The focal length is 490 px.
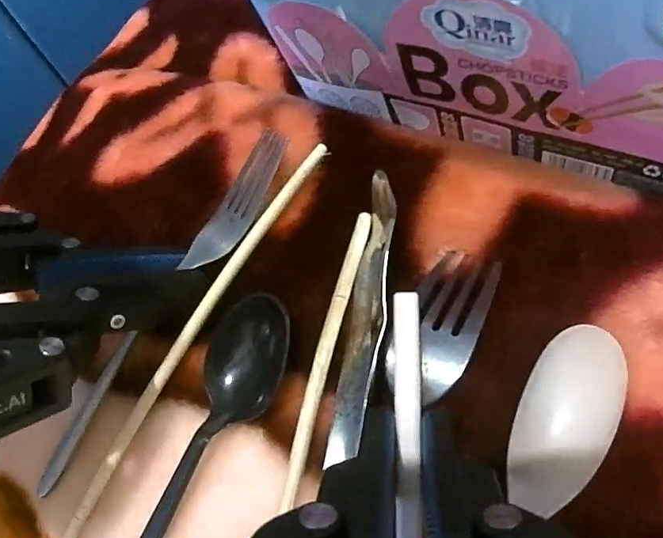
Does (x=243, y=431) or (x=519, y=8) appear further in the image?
(x=243, y=431)

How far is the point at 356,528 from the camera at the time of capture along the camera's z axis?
0.08m

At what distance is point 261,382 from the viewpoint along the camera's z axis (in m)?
0.14

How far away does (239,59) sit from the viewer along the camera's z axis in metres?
0.26

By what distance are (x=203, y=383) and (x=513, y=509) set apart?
0.11 metres

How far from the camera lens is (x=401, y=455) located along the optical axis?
0.11m

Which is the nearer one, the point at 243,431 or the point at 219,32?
the point at 243,431

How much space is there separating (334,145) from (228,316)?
0.08 meters

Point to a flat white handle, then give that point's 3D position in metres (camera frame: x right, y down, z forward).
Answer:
(406,369), at (0.019, 0.025, 0.120)

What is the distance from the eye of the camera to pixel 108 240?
0.20 metres

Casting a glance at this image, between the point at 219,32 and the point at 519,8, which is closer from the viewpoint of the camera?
the point at 519,8

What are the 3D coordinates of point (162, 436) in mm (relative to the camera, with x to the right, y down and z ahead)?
(-59, 55, 152)

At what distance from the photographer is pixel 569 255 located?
5.37 inches

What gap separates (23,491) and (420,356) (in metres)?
0.18

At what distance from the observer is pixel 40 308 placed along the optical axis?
0.12 meters

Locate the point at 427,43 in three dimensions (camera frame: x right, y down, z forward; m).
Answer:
(0.027, -0.068, 0.132)

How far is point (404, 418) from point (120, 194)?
173mm

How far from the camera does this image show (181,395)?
6.16 inches
